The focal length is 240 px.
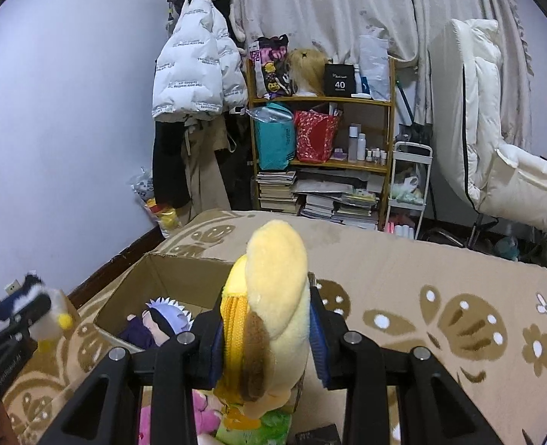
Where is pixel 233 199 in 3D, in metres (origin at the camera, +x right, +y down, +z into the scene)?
(-0.226, -0.135, 1.333)

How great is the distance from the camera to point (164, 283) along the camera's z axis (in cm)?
34.1

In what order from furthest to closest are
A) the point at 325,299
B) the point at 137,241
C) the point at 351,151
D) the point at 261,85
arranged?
1. the point at 137,241
2. the point at 351,151
3. the point at 261,85
4. the point at 325,299

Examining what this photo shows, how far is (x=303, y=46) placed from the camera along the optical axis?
39.81 inches

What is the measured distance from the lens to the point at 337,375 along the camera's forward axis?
0.197ft

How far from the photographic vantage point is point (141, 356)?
63 millimetres

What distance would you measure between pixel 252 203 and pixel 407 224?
2.919 ft

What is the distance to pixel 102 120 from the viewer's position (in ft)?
2.84

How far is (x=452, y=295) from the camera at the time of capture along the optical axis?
33.5 centimetres

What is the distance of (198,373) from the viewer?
59 mm

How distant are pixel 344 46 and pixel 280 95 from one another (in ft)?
1.43

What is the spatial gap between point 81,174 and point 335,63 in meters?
1.35

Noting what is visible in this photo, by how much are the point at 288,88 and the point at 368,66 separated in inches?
16.22

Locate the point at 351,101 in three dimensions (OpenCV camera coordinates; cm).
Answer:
(35.5, -55.0, 92.7)

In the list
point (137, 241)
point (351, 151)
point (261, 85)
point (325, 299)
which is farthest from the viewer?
point (137, 241)

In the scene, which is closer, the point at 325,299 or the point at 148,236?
the point at 325,299

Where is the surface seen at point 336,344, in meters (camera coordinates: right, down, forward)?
(0.022, 0.042, 0.071)

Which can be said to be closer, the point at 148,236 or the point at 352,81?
the point at 352,81

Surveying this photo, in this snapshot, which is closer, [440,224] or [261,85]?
[261,85]

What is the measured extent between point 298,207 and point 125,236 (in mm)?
988

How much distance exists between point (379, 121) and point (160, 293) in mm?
1283

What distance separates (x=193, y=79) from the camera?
76.6 cm

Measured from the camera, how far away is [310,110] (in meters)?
1.04
